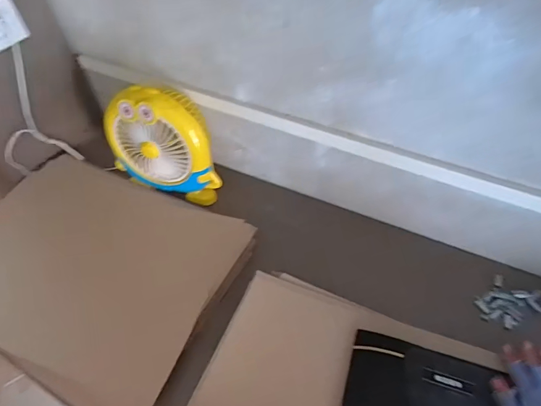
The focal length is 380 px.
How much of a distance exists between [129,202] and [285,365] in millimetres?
505

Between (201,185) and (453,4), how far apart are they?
563mm

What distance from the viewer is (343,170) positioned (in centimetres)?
81.6

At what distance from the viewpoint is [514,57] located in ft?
1.689

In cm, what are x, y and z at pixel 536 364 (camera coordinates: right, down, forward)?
(39.7, 24.1, 57.9)

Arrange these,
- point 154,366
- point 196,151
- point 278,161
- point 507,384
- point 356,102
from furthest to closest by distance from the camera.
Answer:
point 278,161
point 196,151
point 356,102
point 154,366
point 507,384

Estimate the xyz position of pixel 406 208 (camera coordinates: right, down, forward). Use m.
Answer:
(0.284, 0.012, 0.814)

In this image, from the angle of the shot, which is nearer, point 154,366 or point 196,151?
point 154,366

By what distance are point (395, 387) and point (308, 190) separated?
453mm

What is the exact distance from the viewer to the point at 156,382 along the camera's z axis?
23.63 inches

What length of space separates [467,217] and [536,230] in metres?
0.112

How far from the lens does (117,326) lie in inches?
24.87

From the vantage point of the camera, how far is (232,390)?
59.4cm

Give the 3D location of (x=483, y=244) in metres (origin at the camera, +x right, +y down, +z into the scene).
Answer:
(0.436, 0.086, 0.799)

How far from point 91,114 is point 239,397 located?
825mm

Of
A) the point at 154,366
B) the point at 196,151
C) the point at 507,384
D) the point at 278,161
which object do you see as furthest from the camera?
the point at 278,161

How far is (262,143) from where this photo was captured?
0.882 meters

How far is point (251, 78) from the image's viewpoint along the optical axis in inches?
29.87

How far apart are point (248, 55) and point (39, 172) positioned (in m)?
0.606

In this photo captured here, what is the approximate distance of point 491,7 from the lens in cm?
49.3

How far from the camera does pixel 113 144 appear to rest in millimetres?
848

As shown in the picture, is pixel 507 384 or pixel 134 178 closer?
pixel 507 384

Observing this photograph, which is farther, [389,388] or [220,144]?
[220,144]
